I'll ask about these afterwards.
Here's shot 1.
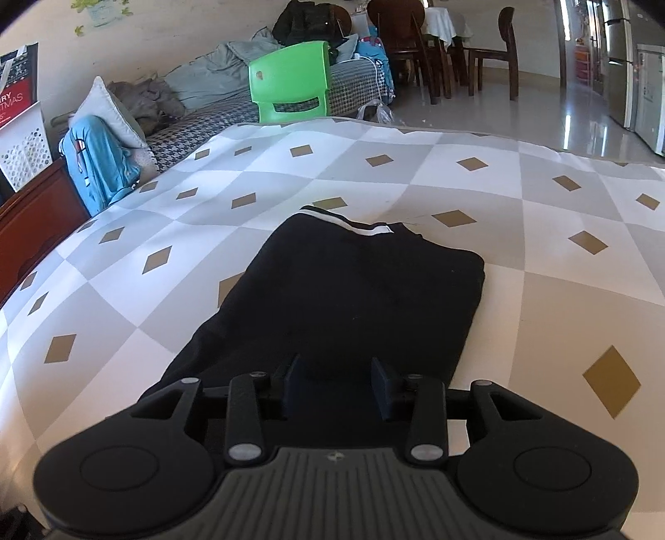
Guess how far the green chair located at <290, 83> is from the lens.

72.4 centimetres

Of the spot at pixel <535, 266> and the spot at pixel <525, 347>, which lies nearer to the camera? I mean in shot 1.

the spot at pixel <525, 347>

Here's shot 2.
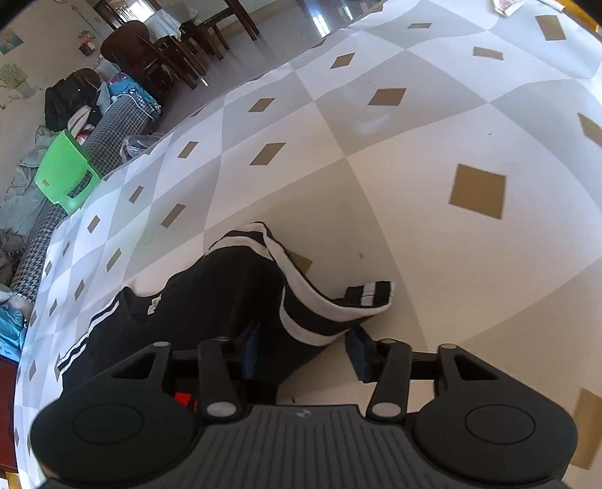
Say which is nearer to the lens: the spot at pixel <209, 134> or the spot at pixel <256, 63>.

the spot at pixel <209, 134>

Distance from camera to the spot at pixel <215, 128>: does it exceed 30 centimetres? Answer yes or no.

yes

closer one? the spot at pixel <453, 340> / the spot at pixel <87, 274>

the spot at pixel <453, 340>

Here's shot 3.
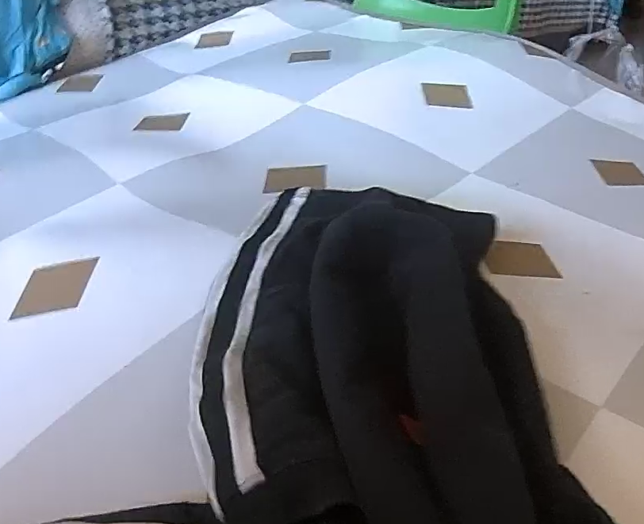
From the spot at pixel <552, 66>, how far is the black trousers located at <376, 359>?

53.7 centimetres

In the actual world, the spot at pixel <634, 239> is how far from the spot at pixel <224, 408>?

29.1 centimetres

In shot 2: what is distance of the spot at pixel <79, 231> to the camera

58.4 centimetres

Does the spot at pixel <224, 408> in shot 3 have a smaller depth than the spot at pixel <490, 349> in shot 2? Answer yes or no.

no

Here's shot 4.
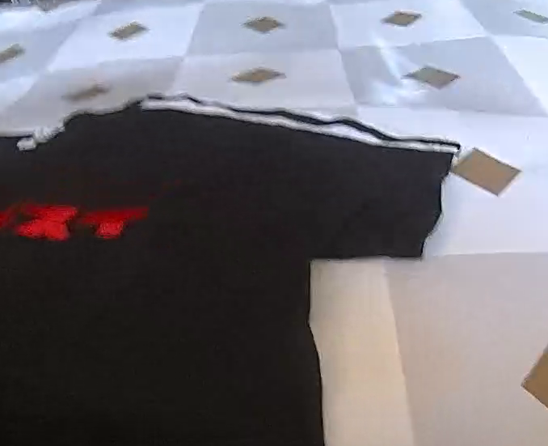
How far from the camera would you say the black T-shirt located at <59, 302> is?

31.0 centimetres

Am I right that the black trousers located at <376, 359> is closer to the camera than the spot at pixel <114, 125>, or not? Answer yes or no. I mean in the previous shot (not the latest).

yes

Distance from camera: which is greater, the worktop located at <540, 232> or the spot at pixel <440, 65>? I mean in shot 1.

the spot at pixel <440, 65>

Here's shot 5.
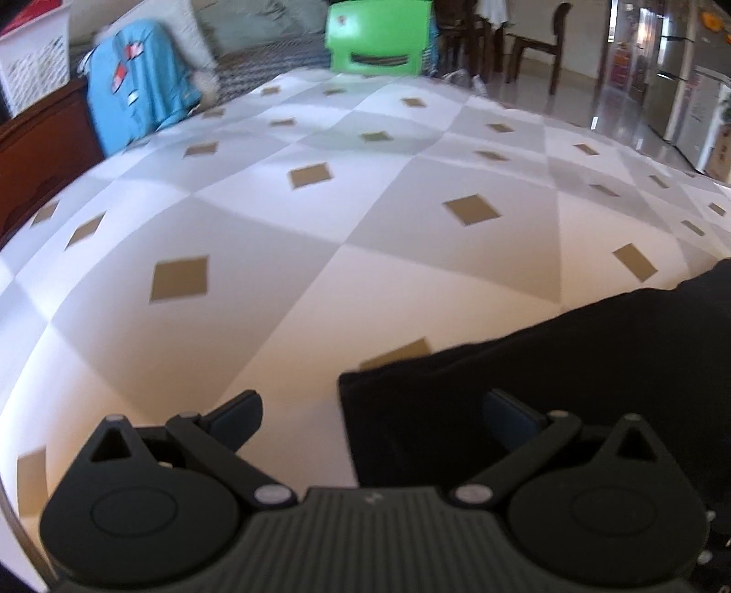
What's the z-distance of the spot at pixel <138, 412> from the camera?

14.9 centimetres

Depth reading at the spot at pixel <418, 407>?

16.6 centimetres

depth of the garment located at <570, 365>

17.4 centimetres

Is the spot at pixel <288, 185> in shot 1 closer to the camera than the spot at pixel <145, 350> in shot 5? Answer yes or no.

no

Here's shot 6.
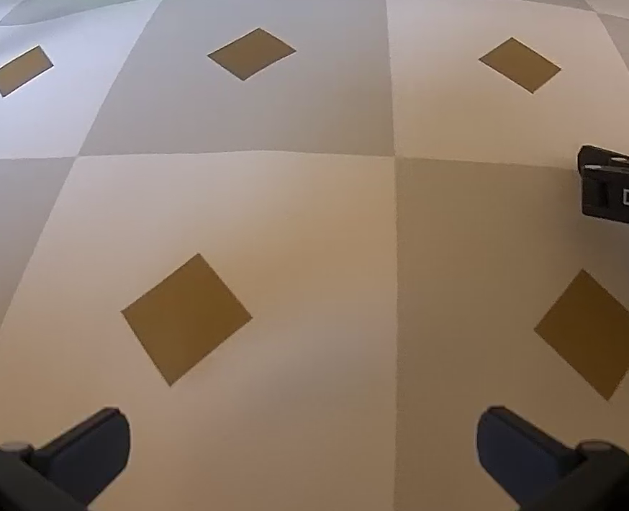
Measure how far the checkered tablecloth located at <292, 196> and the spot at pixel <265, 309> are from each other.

6.1 centimetres

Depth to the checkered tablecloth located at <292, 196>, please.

24.9 centimetres

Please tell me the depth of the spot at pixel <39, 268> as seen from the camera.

22.8 centimetres

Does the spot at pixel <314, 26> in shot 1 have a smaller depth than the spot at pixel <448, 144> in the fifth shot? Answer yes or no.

no

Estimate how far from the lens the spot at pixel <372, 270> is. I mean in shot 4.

32.7 centimetres

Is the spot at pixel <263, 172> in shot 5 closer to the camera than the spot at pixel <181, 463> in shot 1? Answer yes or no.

no

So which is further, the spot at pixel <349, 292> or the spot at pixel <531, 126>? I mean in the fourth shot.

the spot at pixel <531, 126>

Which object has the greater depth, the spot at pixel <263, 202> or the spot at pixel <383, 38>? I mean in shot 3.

the spot at pixel <383, 38>

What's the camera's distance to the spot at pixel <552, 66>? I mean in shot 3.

59.0 centimetres

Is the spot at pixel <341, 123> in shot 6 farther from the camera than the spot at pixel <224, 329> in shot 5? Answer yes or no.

yes

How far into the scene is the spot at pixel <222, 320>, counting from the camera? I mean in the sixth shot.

21.2 centimetres

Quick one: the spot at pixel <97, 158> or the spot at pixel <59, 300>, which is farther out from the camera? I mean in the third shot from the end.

the spot at pixel <97, 158>

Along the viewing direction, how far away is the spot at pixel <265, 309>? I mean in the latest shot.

21.5 centimetres

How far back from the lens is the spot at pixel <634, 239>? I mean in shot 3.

34.4 centimetres

